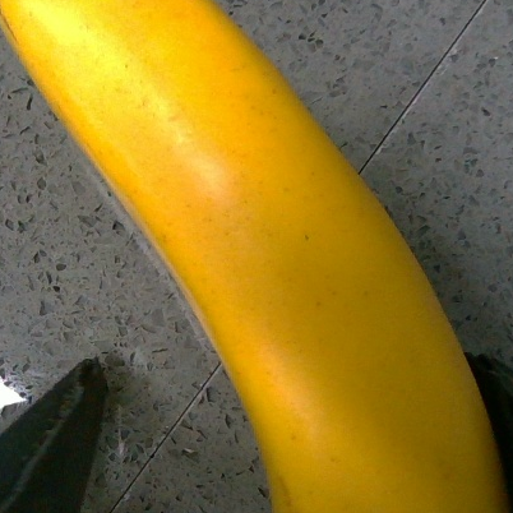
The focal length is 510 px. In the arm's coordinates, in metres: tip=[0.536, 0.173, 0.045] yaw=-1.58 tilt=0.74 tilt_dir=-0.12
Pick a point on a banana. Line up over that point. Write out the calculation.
Banana: pixel (312, 296)
Spot straight below the gripper: (262, 369)
Offset right in the image ~ 0.002 m
Offset up in the image ~ 0.010 m
Image right, in the arm's axes = (cos(yaw), sin(yaw)) = (cos(-1.58), sin(-1.58)) = (-0.009, -1.000)
Image up, in the arm's axes = (-sin(yaw), cos(yaw)) = (1.000, -0.009)
Move = offset right * image right + offset up * image up = 0.002 * (-0.009, -1.000) + 0.010 * (1.000, -0.009) = (0.010, -0.002) m
Goal = tip + move = (0.536, 0.173) + (0.010, -0.002) = (0.546, 0.171) m
Length of the move = sqrt(0.010**2 + (-0.002)**2) = 0.010 m
Lined up before moving (within 0.02 m)? 0.010 < 0.02, so yes
